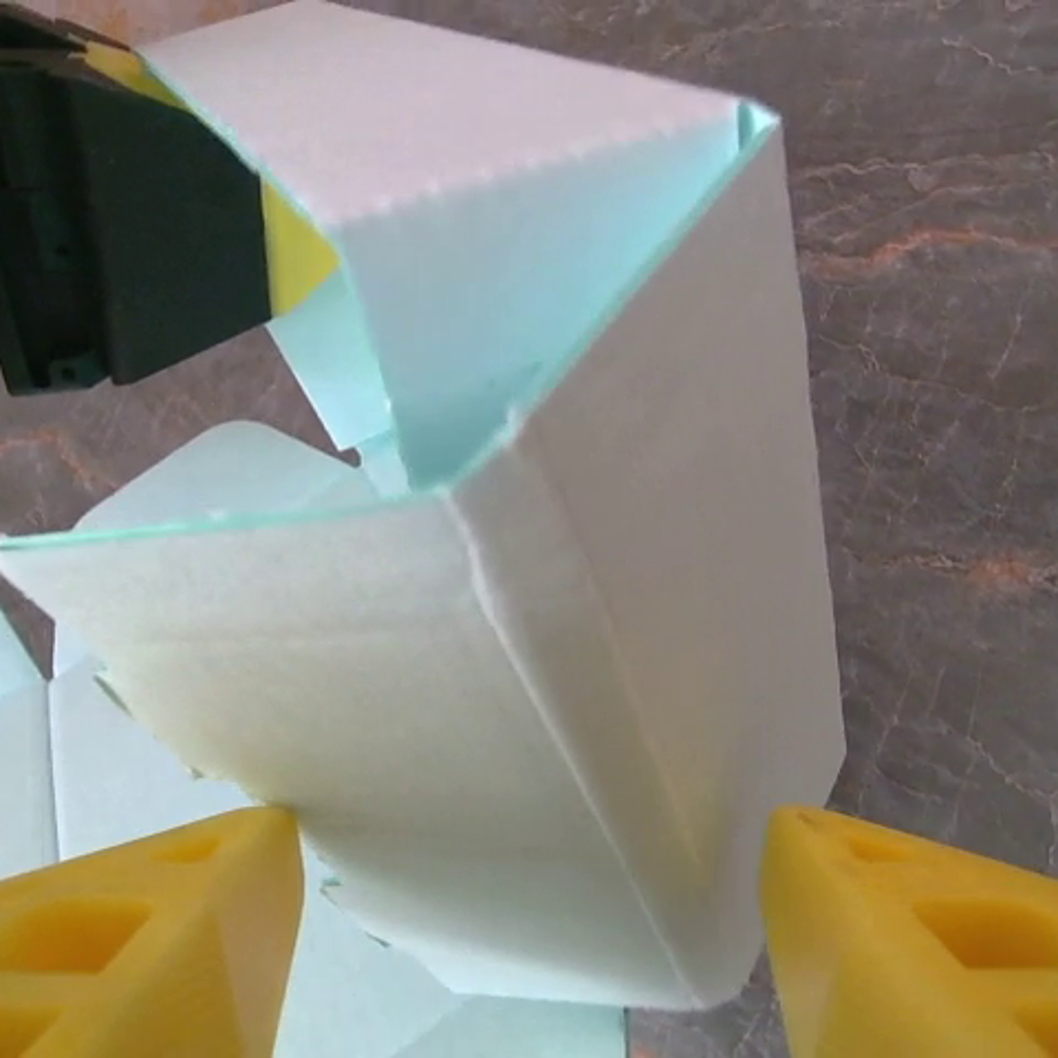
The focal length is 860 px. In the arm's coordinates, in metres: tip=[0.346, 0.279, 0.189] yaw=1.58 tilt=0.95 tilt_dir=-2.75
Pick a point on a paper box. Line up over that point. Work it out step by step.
Paper box: at (523, 651)
Going straight down, the gripper lands at: (532, 845)
Error right in the picture ≈ 0.015 m
Error up in the picture ≈ 0.013 m
Picture right, in the arm's axes = (cos(yaw), sin(yaw)) = (cos(1.58), sin(1.58)) = (-0.009, 1.000)
Picture up, in the arm's axes = (-sin(yaw), cos(yaw)) = (-1.000, -0.009)
Move = error right × picture right + error up × picture up = 0.015 × (-0.009, 1.000) + 0.013 × (-1.000, -0.009) = (-0.013, 0.015) m
Target = tip + move = (0.346, 0.279) + (-0.013, 0.015) = (0.333, 0.294) m
Length of the move = √((-0.013)² + 0.015²) = 0.01985 m
Lined up before moving (within 0.02 m)? 0.01985 < 0.02, so yes
